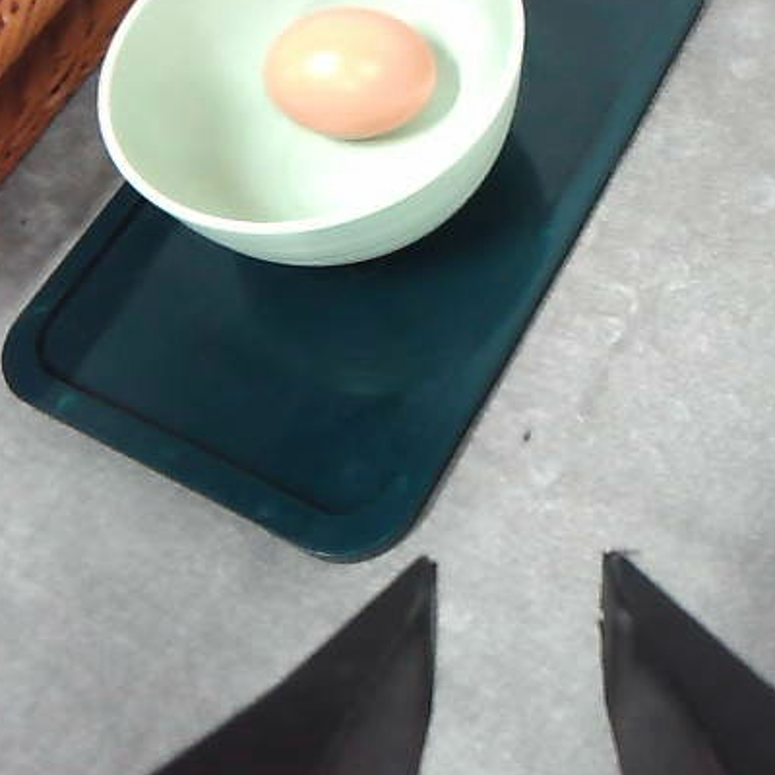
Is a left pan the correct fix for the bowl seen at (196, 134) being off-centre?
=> yes
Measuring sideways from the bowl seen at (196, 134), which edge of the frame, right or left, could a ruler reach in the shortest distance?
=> left
